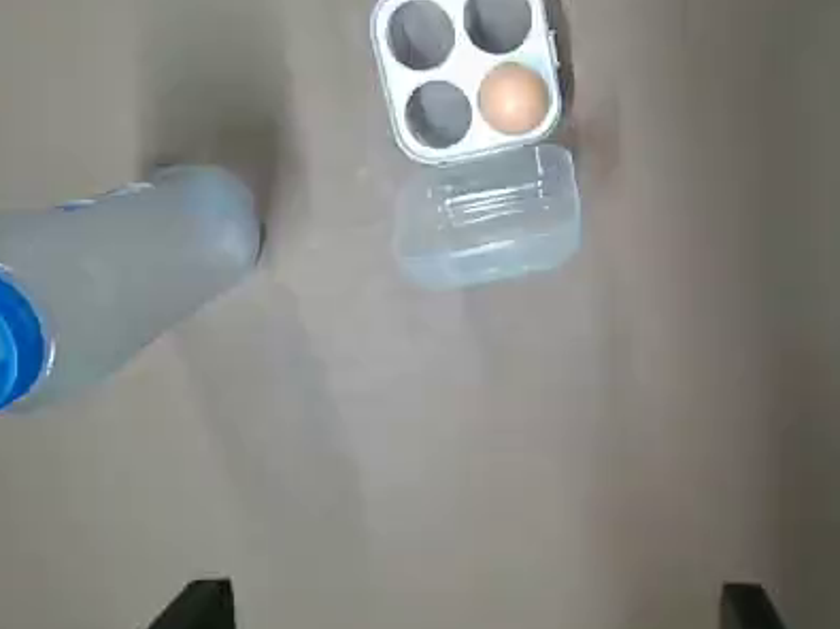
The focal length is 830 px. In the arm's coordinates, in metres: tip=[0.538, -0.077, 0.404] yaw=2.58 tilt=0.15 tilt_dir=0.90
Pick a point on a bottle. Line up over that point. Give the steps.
Bottle: at (28, 304)
Spot straight below the gripper: (534, 237)
Gap right in the image: about -0.199 m
Gap up in the image: about 0.013 m (measured parallel to the ground, though from here the point appears below the landing spot)
Image right, in the arm's axes = (cos(yaw), sin(yaw)) = (cos(2.58), sin(2.58)) = (-0.846, 0.533)
Image up, in the arm's axes = (-sin(yaw), cos(yaw)) = (-0.533, -0.846)
Move = gap right * image right + gap up * image up = -0.199 * (-0.846, 0.533) + 0.013 * (-0.533, -0.846) = (0.161, -0.117) m
New position = tip + move = (0.538, -0.077) + (0.161, -0.117) = (0.699, -0.194) m
Distance to move = sqrt(0.161^2 + (-0.117)^2) = 0.199 m
Lined up before the move (within 0.02 m)? 0.199 >= 0.02, so no
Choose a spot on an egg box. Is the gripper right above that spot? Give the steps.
Egg box: at (445, 30)
Spot straight below the gripper: (534, 237)
Gap right in the image: about -0.052 m
Gap up in the image: about 0.130 m
Image right, in the arm's axes = (cos(yaw), sin(yaw)) = (cos(2.58), sin(2.58)) = (-0.846, 0.533)
Image up, in the arm's axes = (-sin(yaw), cos(yaw)) = (-0.533, -0.846)
Move = gap right * image right + gap up * image up = -0.052 * (-0.846, 0.533) + 0.130 * (-0.533, -0.846) = (-0.025, -0.138) m
New position = tip + move = (0.538, -0.077) + (-0.025, -0.138) = (0.513, -0.215) m
Distance to move = sqrt((-0.025)^2 + (-0.138)^2) = 0.140 m
Lined up (within 0.02 m)? 0.140 >= 0.02, so no
